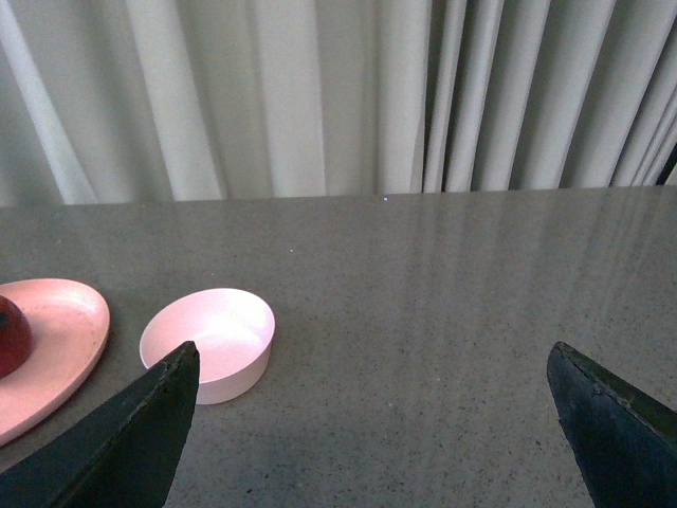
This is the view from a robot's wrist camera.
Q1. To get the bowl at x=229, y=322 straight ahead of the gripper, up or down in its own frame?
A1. down

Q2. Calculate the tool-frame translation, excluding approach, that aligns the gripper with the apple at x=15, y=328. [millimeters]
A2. 317 mm to the left / 186 mm down

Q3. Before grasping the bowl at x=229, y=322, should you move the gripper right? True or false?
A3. false

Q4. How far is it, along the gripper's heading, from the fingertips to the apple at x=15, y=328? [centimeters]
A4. 23.3 cm

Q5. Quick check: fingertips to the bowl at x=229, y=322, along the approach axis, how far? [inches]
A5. 11.0 in

